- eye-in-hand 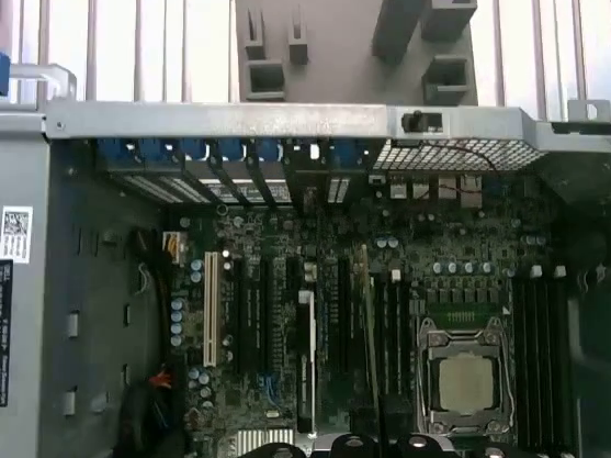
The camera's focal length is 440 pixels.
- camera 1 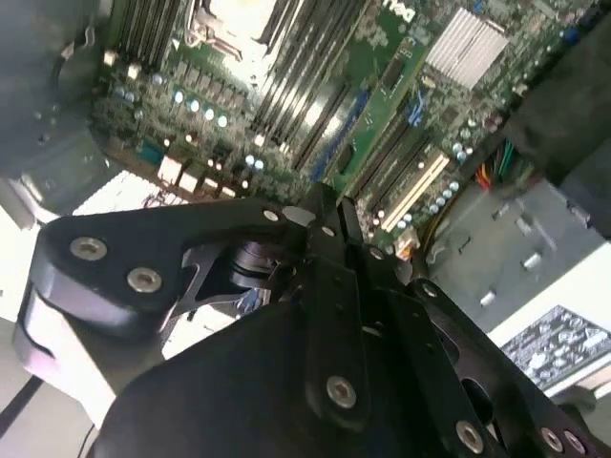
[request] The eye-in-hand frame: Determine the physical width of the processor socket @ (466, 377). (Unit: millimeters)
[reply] 74 millimetres
